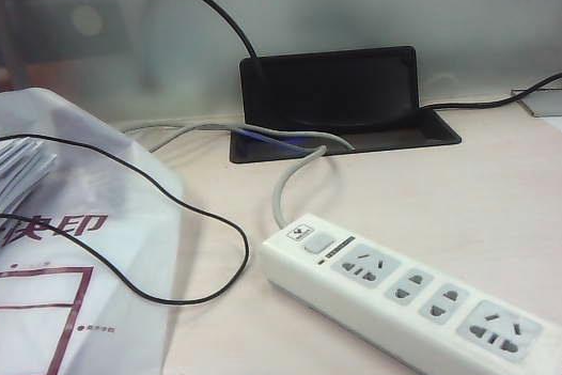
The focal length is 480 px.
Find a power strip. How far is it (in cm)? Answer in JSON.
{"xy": [489, 350], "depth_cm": 24.6}
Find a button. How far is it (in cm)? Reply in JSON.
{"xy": [321, 240], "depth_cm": 33.7}
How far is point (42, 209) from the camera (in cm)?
39.6
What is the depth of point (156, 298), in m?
0.323
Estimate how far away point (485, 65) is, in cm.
66.3
